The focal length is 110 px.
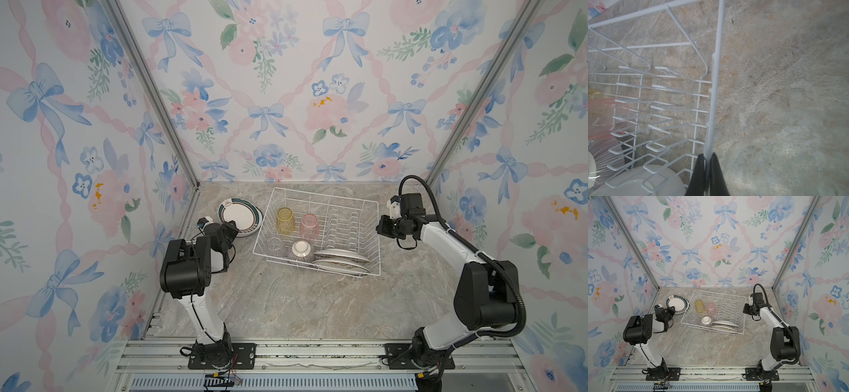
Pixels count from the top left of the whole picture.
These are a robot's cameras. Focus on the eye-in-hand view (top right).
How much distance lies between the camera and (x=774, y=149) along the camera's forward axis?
0.587 ft

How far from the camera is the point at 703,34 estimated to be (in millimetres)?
218

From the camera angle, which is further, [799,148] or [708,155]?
[799,148]

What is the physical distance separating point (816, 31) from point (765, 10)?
7.8 centimetres

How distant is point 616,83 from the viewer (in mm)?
284

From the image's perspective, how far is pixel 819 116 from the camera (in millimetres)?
167

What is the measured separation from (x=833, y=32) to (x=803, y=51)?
38 mm

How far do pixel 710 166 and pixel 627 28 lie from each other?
1.287ft

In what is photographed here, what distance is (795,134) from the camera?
17.3 cm

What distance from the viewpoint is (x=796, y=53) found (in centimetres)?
17.6

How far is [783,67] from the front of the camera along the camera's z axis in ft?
0.589

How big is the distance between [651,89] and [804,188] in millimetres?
323

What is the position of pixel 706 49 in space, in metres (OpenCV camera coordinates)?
(-0.026, -0.090, 0.215)

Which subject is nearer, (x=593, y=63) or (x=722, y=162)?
(x=722, y=162)

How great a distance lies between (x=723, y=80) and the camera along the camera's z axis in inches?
8.03

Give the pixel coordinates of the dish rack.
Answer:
(712,105)

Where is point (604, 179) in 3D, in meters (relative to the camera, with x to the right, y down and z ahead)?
(-0.236, 0.159, 0.201)

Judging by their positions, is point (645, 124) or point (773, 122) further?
point (645, 124)

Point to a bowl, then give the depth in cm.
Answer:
(604, 151), 21.9 cm
